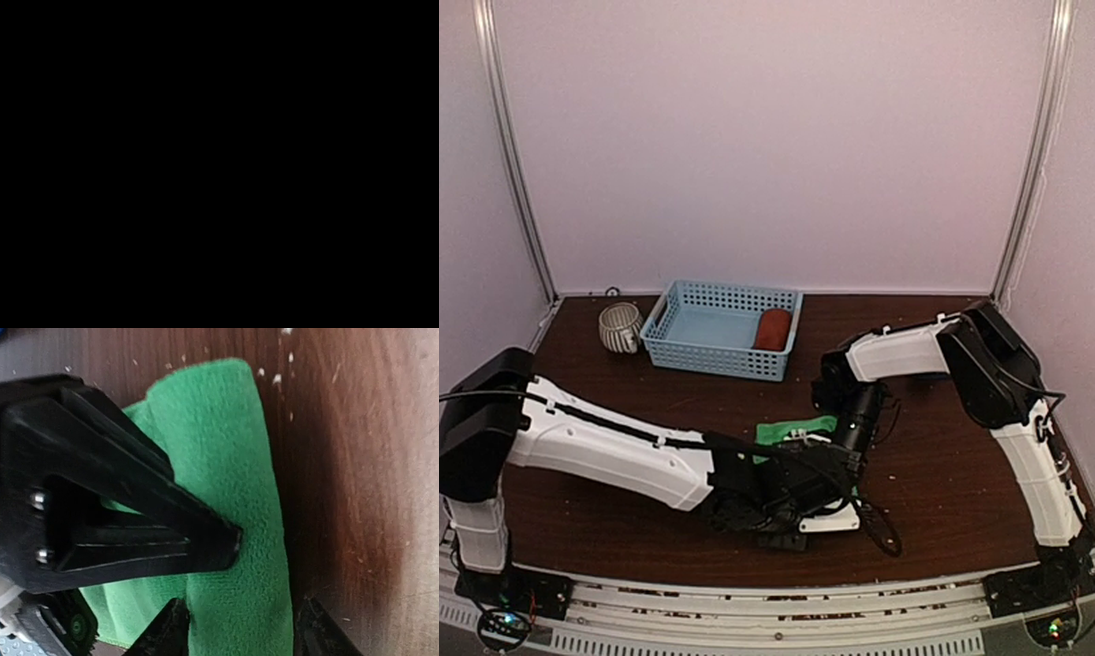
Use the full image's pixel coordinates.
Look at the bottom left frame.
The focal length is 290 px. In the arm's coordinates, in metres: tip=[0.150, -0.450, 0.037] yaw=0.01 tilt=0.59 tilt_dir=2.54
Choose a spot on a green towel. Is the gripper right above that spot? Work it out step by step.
Green towel: pixel (216, 448)
Going straight down, the gripper lands at: (242, 613)
Offset right in the image: about -0.005 m
Offset up in the image: about 0.058 m
Image right, in the arm's axes = (cos(yaw), sin(yaw)) = (cos(0.01), sin(0.01)) = (1.000, 0.010)
Image up, in the arm's axes = (-sin(yaw), cos(yaw)) = (-0.010, 1.000)
Move = offset right * image right + offset up * image up = -0.005 * (1.000, 0.010) + 0.058 * (-0.010, 1.000) = (-0.006, 0.058) m
Target = tip + move = (0.150, -0.450) + (-0.006, 0.058) = (0.144, -0.392) m
Distance to move = sqrt((-0.006)^2 + 0.058^2) = 0.058 m
Lined up (within 0.02 m)? 0.058 >= 0.02, so no
